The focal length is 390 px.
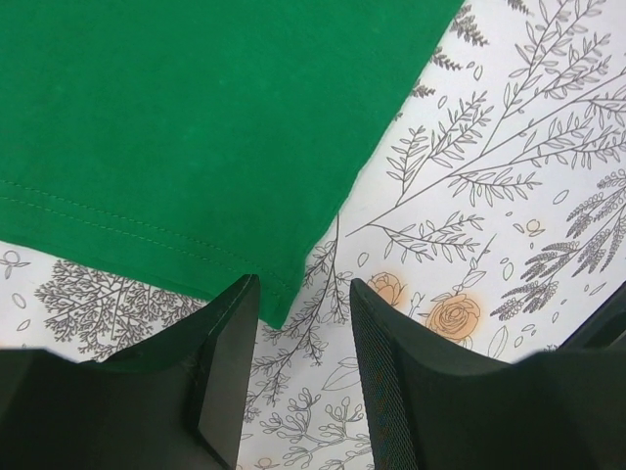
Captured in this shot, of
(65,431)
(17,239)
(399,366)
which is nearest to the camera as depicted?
(65,431)

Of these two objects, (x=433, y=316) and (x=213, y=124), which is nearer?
(x=213, y=124)

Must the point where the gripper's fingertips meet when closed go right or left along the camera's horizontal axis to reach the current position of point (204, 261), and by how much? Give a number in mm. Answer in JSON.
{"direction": "left", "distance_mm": 41}

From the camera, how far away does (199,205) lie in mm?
152

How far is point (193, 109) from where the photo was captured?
13.9cm

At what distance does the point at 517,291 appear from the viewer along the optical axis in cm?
18.4

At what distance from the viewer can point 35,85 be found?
5.16 inches

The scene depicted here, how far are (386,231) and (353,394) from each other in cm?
8.9

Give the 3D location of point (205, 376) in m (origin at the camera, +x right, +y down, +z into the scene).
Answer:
(-0.019, 0.026, 0.073)

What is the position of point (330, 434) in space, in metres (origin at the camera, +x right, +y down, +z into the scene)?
(0.013, 0.105, 0.205)

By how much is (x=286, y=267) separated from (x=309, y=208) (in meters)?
0.028

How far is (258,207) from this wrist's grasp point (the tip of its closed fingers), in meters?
0.036

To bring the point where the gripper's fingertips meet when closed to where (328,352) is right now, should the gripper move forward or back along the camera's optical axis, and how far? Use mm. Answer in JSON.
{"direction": "forward", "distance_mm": 36}

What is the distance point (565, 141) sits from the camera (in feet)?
0.523

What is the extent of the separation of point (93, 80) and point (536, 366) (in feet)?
0.498

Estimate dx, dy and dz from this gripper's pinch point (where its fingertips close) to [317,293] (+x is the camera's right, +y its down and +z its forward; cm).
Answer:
(0.7, 0.7, 2.4)

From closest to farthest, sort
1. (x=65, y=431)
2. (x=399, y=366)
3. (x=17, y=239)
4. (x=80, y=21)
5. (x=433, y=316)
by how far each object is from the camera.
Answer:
(x=65, y=431) < (x=399, y=366) < (x=80, y=21) < (x=17, y=239) < (x=433, y=316)

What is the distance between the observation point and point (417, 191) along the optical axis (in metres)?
0.161

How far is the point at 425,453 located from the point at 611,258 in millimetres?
178

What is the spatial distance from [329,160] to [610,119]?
4.71 inches

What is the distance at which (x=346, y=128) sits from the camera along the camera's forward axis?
14.8 cm

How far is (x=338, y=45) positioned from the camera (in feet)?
0.448

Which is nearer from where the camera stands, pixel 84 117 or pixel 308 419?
pixel 84 117

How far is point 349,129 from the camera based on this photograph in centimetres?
14.8

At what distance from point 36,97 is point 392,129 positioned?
0.130 meters

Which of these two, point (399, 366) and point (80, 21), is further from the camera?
point (80, 21)

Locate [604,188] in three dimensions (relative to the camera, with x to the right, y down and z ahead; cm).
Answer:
(13.3, -2.2, 16.9)
